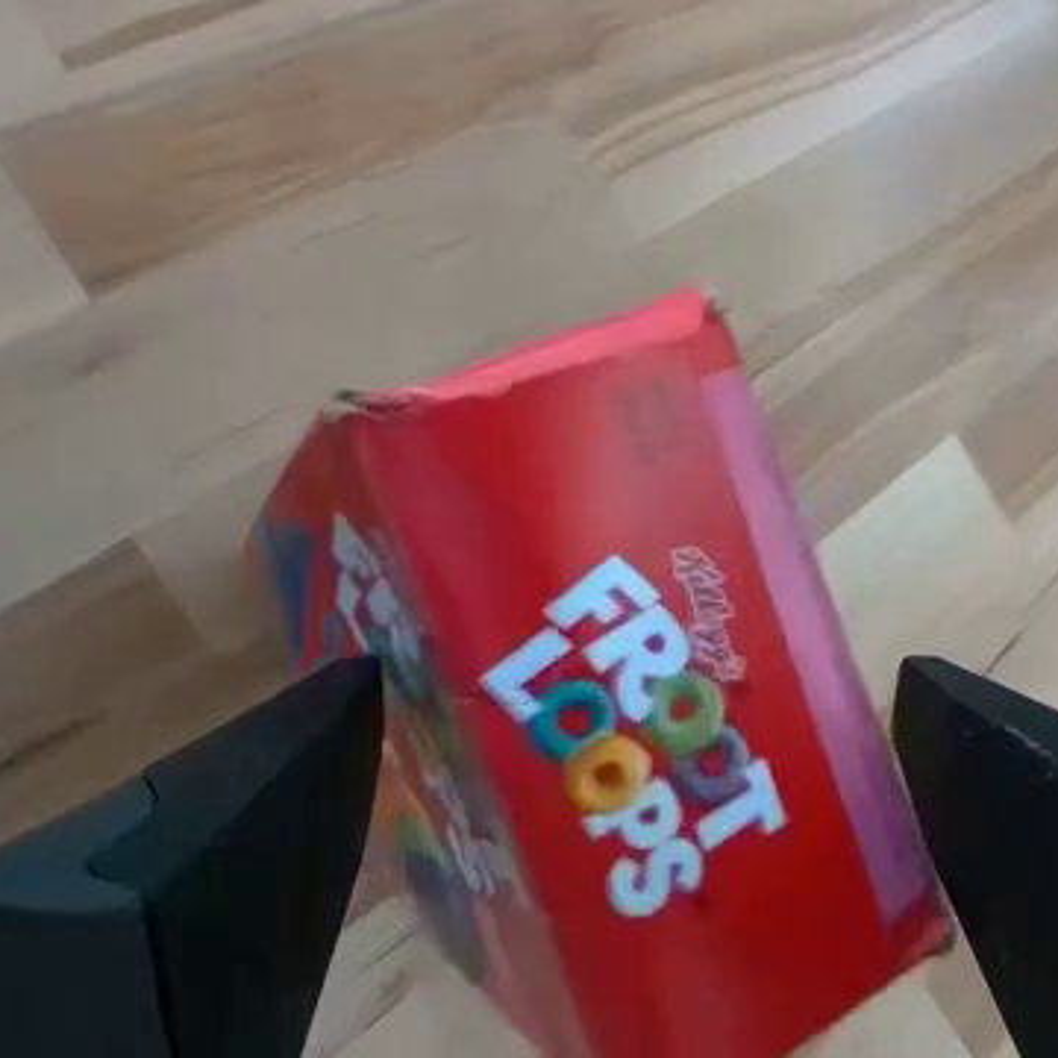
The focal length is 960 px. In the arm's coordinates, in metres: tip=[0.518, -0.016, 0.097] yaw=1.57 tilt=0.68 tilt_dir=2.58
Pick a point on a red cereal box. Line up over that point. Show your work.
Red cereal box: at (618, 706)
Going straight down, the gripper lands at: (652, 702)
Offset right in the image ~ -0.014 m
Offset up in the image ~ -0.001 m
Image right, in the arm's axes = (cos(yaw), sin(yaw)) = (cos(1.57), sin(1.57)) = (0.001, 1.000)
Image up, in the arm's axes = (-sin(yaw), cos(yaw)) = (-1.000, 0.001)
Move = offset right * image right + offset up * image up = -0.014 * (0.001, 1.000) + (-0.001) * (-1.000, 0.001) = (0.001, -0.014) m
New position = tip + move = (0.518, -0.016) + (0.001, -0.014) = (0.519, -0.030) m
Length of the move = sqrt(0.001**2 + (-0.014)**2) = 0.014 m
Already lined up (within 0.02 m)? 0.014 < 0.02, so yes
